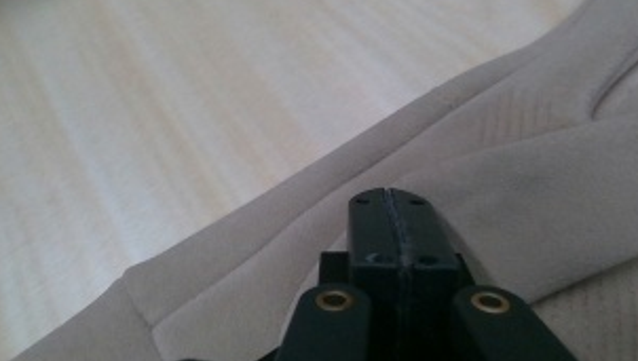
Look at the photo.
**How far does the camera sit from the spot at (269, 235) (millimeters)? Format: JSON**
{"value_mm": 103}

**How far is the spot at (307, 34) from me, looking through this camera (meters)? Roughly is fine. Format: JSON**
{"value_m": 0.15}

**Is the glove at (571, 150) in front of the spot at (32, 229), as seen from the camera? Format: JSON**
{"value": true}

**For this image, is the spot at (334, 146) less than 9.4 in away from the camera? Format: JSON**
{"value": true}

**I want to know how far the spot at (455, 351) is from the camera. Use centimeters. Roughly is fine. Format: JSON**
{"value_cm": 7}

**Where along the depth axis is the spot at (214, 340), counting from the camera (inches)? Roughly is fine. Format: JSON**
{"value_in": 4}

